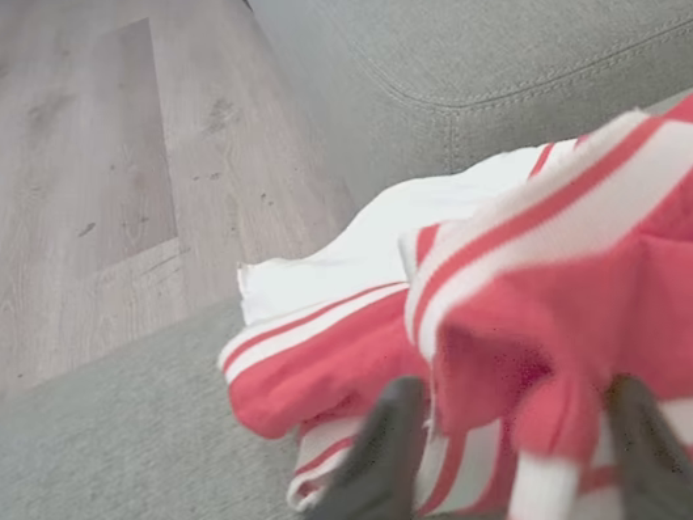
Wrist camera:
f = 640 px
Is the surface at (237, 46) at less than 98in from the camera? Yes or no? yes
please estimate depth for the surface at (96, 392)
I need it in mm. About 250mm.
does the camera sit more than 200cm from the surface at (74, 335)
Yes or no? no
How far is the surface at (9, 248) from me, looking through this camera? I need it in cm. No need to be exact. 126cm.
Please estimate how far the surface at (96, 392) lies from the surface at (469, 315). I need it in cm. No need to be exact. Roughly 19cm.
